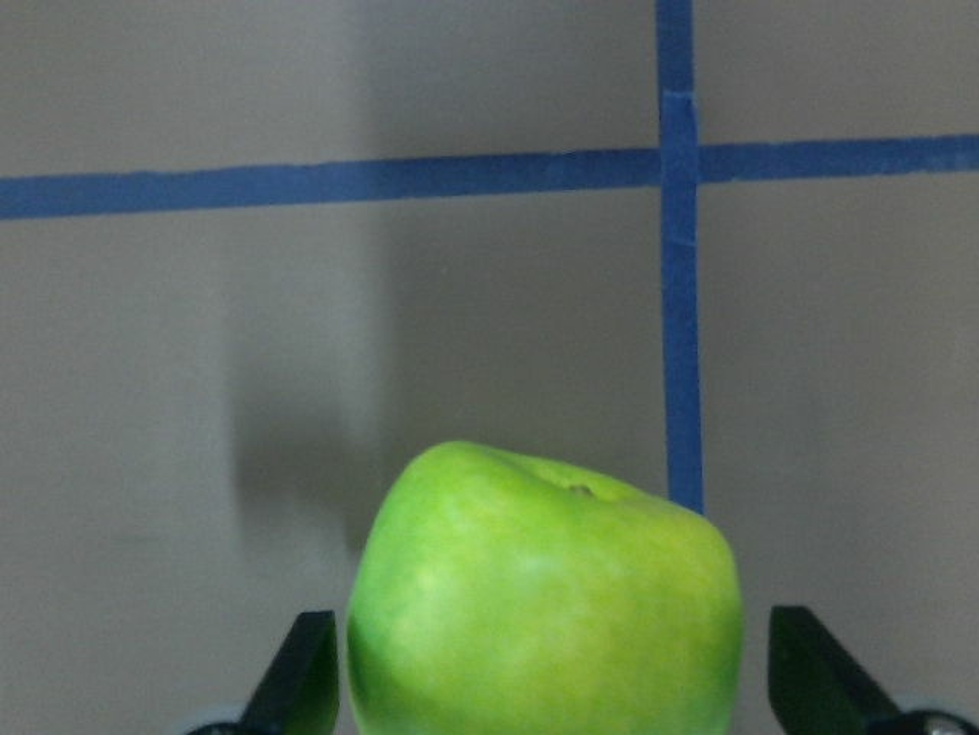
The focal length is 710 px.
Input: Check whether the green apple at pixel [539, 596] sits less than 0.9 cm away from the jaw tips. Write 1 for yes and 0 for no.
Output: 0
